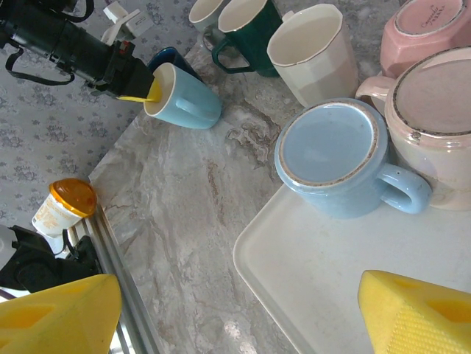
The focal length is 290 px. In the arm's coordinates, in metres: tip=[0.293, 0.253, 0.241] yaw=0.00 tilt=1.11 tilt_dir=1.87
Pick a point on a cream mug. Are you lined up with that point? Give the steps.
Cream mug: at (427, 108)
Spot straight below the gripper: (370, 335)
Error right in the image ≈ 0.091 m
Error up in the image ≈ 0.120 m
Image right, in the arm's axes = (cos(yaw), sin(yaw)) = (cos(0.00), sin(0.00)) = (1.000, 0.000)
Image up, in the arm's axes = (-sin(yaw), cos(yaw)) = (0.000, 1.000)
Move = error right × image right + error up × image up = 0.091 × (1.000, 0.000) + 0.120 × (0.000, 1.000) = (0.091, 0.120) m
Goal = tip + move = (0.293, 0.253) + (0.091, 0.120) = (0.384, 0.373) m
Distance to move = √(0.091² + 0.120²) = 0.151 m
Lined up (within 0.02 m)? 0.151 ≥ 0.02, so no
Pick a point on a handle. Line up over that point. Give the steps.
Handle: at (408, 193)
Spot straight below the gripper: (370, 335)
Error right in the image ≈ 0.065 m
Error up in the image ≈ 0.091 m
Image right, in the arm's axes = (cos(yaw), sin(yaw)) = (cos(0.00), sin(0.00)) = (1.000, 0.000)
Image up, in the arm's axes = (-sin(yaw), cos(yaw)) = (0.000, 1.000)
Move = error right × image right + error up × image up = 0.065 × (1.000, 0.000) + 0.091 × (0.000, 1.000) = (0.065, 0.091) m
Goal = tip + move = (0.293, 0.253) + (0.065, 0.091) = (0.358, 0.344) m
Distance to move = √(0.065² + 0.091²) = 0.112 m
Lined up before the move (within 0.02 m)? 0.112 ≥ 0.02, so no
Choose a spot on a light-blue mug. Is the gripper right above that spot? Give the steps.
Light-blue mug: at (333, 151)
Spot straight below the gripper: (370, 335)
Error right in the image ≈ 0.021 m (measured parallel to the ground, though from here the point appears left of the landing spot)
Error up in the image ≈ 0.137 m
Image right, in the arm's axes = (cos(yaw), sin(yaw)) = (cos(0.00), sin(0.00)) = (1.000, 0.000)
Image up, in the arm's axes = (-sin(yaw), cos(yaw)) = (0.000, 1.000)
Move = error right × image right + error up × image up = 0.021 × (1.000, 0.000) + 0.137 × (0.000, 1.000) = (0.021, 0.137) m
Goal = tip + move = (0.293, 0.253) + (0.021, 0.137) = (0.314, 0.390) m
Distance to move = √(0.021² + 0.137²) = 0.139 m
Lined up (within 0.02 m)? 0.139 ≥ 0.02, so no
